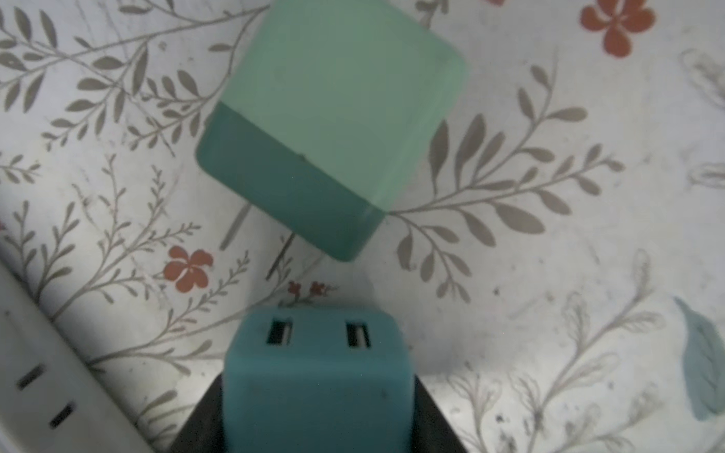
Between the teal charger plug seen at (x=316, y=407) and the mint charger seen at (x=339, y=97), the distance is 0.060 m.
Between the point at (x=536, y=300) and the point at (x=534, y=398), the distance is 0.028 m.
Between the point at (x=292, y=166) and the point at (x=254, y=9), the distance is 0.047 m.
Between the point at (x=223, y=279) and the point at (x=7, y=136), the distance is 0.074 m.
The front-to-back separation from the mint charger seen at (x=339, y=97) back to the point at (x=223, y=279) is 0.035 m.
